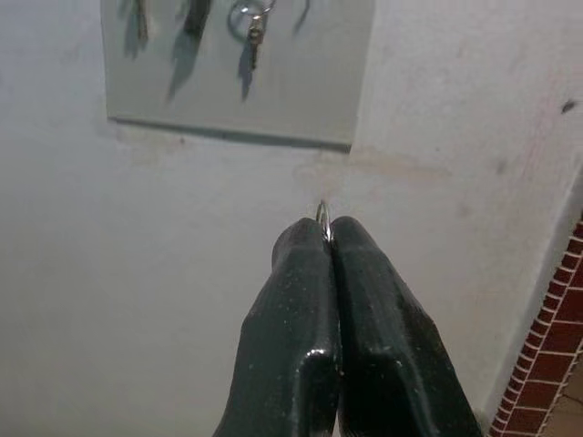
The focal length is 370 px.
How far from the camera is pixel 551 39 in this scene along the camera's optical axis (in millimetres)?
376

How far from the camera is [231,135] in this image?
1.424ft

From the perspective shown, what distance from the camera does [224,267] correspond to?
0.508m

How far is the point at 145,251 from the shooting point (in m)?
0.513

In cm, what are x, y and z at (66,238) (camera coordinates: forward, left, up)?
(52.1, 31.7, -3.6)

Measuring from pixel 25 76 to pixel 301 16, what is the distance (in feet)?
1.094

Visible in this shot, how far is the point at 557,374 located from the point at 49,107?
729 mm

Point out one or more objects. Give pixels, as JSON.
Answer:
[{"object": "small metal ring", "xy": [322, 217]}]

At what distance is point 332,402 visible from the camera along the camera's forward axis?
0.058 meters

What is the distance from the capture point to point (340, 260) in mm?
75

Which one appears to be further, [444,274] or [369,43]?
[444,274]

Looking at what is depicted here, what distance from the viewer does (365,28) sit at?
38.0 cm

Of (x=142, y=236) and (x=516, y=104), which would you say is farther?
(x=142, y=236)

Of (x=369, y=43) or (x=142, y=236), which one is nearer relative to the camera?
(x=369, y=43)

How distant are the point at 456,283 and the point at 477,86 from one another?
246mm

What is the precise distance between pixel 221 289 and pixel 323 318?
480mm

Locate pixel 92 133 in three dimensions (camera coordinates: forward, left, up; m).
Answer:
(0.456, 0.245, 0.098)

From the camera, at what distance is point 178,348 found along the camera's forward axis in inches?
22.45
